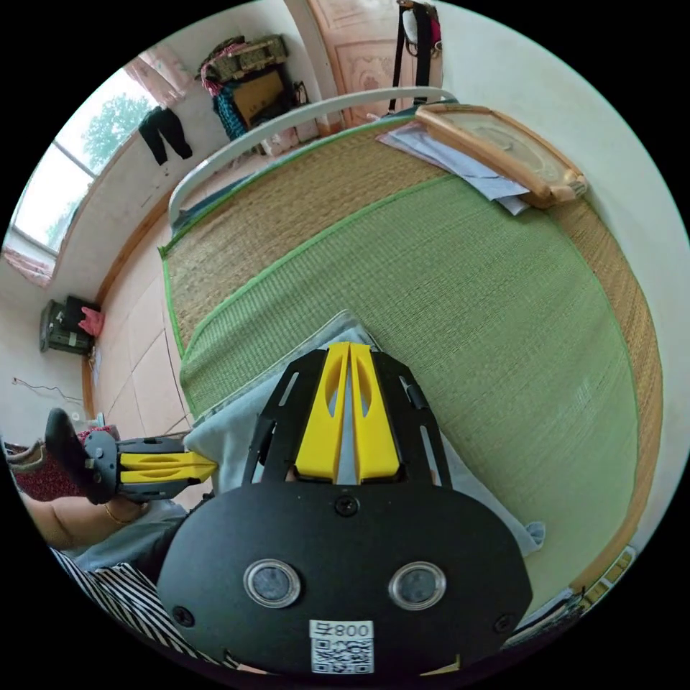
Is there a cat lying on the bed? No, there is no cat lying on the bed.
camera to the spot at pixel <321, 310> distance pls Approx. 25.4 cm
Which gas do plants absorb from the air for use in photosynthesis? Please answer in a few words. Carbon dioxide
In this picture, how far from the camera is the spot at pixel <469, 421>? Approx. 21.2 cm
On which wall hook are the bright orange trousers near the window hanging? The trousers hanging near the window are black, not bright orange.
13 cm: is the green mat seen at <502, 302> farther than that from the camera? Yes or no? Yes
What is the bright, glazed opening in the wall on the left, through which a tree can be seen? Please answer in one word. Window
